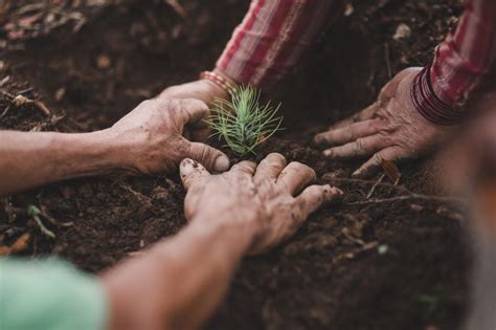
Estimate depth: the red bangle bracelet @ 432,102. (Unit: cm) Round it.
About 69 cm
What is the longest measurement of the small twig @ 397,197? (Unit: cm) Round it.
About 14 cm
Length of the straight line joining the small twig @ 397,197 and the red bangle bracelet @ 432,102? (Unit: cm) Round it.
About 12 cm
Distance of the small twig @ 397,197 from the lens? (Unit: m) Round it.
About 0.65 m
